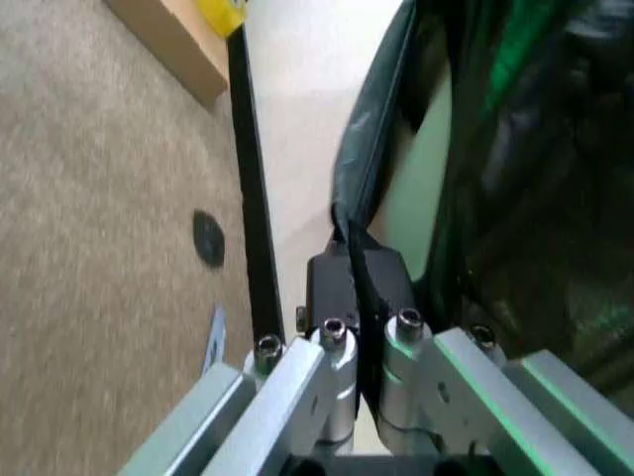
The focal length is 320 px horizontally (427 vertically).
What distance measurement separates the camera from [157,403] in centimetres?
30.3

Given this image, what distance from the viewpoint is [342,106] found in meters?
0.494

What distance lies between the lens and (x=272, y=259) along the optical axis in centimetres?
48.8

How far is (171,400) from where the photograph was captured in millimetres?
318

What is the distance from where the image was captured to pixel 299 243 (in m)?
0.475

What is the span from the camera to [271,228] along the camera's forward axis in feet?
1.662

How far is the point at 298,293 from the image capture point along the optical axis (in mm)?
462

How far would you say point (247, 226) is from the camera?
0.524 m

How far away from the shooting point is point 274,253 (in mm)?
492
